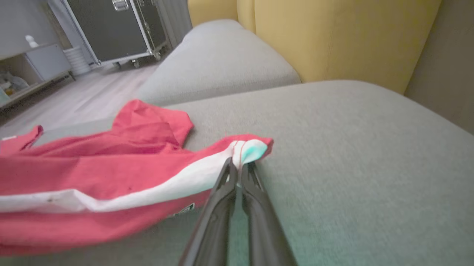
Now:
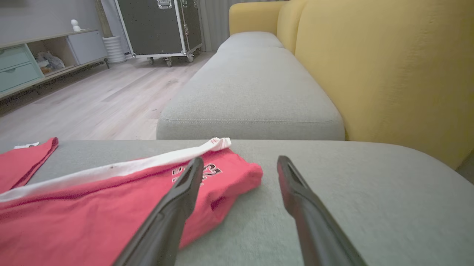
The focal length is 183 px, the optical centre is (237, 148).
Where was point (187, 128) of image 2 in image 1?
[161, 104]
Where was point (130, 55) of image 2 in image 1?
[94, 64]
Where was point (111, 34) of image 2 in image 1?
[70, 45]
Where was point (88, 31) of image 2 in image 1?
[46, 45]
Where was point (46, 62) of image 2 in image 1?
[8, 83]
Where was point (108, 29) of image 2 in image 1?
[66, 40]
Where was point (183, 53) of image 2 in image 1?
[149, 52]
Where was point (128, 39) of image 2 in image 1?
[89, 47]
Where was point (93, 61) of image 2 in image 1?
[57, 75]
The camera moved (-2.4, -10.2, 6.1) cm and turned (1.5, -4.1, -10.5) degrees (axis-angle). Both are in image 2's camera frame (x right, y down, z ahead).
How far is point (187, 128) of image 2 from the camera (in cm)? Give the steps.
In image 1: (161, 104)
Lens distortion: small
With the camera's turn undone = (161, 104) rotated by (-1.5, 4.1, 10.5) degrees = (185, 99)
Disparity in y = 99 − 128 = -29 px
Pixels from centre = 99 − 148 = -49 px
Depth = (focal length × move down − pixels from centre × move ahead) ÷ disparity = (183 × (-10.2) − (-49) × 6.1) ÷ (-29) = (-1866.6 − (-298.9)) ÷ (-29) = -1567.7 ÷ (-29) = 54.1 cm
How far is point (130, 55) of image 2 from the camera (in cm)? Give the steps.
In image 1: (94, 64)
Lens distortion: small
With the camera's turn undone = (94, 64) rotated by (-1.5, 4.1, 10.5) degrees = (131, 52)
Disparity in y = 52 − 55 = -3 px, too small to triangulate
Depth ≈ 306.2 cm
